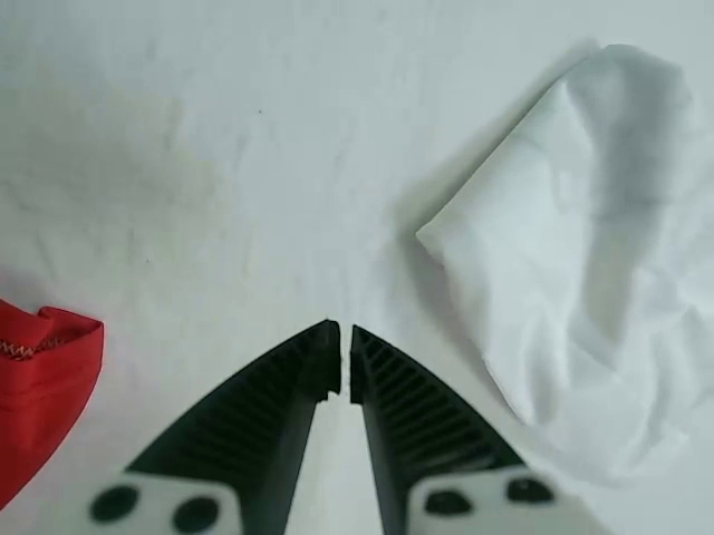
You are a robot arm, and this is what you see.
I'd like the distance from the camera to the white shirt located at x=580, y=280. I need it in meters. 0.229 m
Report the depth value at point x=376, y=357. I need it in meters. 0.121 m
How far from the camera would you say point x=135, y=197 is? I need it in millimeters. 206 mm
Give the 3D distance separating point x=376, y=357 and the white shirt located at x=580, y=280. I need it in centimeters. 14.4 cm
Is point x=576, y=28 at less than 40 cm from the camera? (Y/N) Y
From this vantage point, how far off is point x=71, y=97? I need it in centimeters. 20.0 cm
